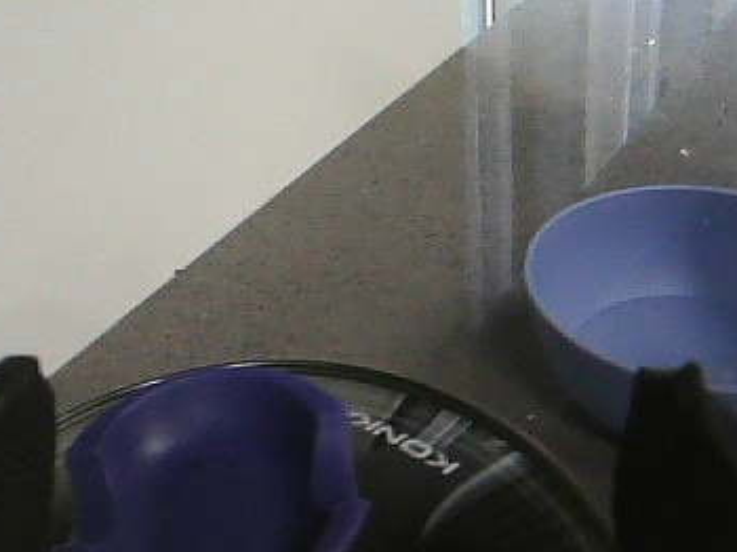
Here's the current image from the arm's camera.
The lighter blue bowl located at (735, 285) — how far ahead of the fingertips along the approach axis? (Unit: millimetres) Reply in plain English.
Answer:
Projected onto the approach axis, the distance from the fingertips to the lighter blue bowl located at (735, 285) comes to 348 mm.
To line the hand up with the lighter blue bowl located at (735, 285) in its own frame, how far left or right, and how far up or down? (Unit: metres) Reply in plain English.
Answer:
To center the lighter blue bowl located at (735, 285) on the tool axis, the gripper moves 0.196 m to the right and 0.171 m down.
